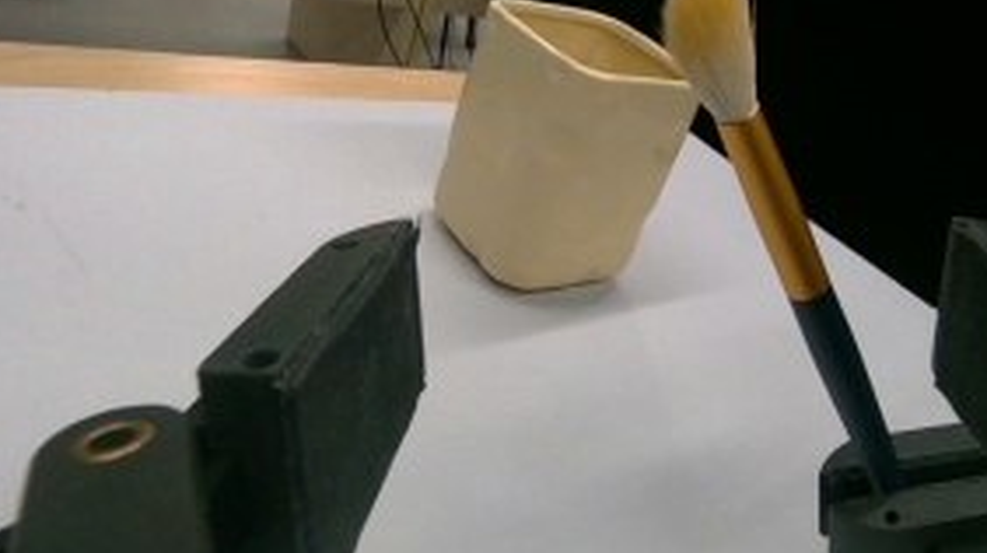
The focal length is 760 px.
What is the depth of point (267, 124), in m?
0.390
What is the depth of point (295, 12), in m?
2.001
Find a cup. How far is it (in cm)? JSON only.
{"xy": [579, 103], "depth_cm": 29.1}
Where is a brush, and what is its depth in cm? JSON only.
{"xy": [708, 5], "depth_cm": 9.7}
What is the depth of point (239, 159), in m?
0.354
